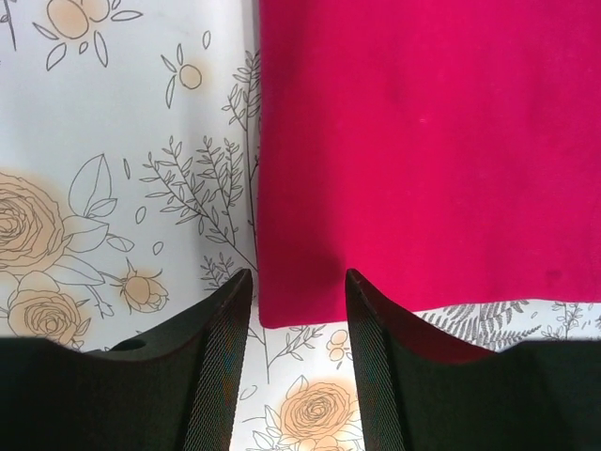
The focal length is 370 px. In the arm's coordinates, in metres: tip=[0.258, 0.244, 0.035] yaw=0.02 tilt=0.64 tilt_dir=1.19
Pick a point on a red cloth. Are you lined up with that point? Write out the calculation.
Red cloth: pixel (430, 135)
Spot straight below the gripper: (288, 264)
Offset right in the picture ≈ 0.063 m
Offset up in the picture ≈ 0.054 m
Picture right, in the arm's axes = (cos(yaw), sin(yaw)) = (cos(0.02), sin(0.02)) = (1.000, 0.020)
Picture up, in the arm's axes = (-sin(yaw), cos(yaw)) = (-0.020, 1.000)
Move = offset right × picture right + offset up × picture up = 0.063 × (1.000, 0.020) + 0.054 × (-0.020, 1.000) = (0.062, 0.055) m
Goal = tip + move = (0.258, 0.244) + (0.062, 0.055) = (0.320, 0.299) m
Distance to move = √(0.062² + 0.055²) = 0.083 m
Lined up (within 0.02 m)? 0.083 ≥ 0.02, so no
